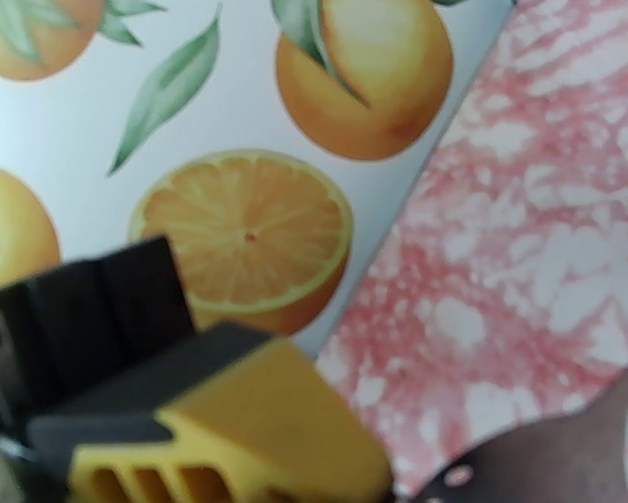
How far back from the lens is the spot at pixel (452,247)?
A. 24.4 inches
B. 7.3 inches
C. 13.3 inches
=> A
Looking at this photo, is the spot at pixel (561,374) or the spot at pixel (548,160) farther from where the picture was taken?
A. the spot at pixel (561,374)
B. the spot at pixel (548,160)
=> B
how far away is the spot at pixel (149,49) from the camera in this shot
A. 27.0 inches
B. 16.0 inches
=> A
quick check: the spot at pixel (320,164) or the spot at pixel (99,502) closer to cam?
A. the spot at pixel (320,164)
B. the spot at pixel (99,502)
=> B
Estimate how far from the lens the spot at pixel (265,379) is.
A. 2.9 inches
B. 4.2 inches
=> B
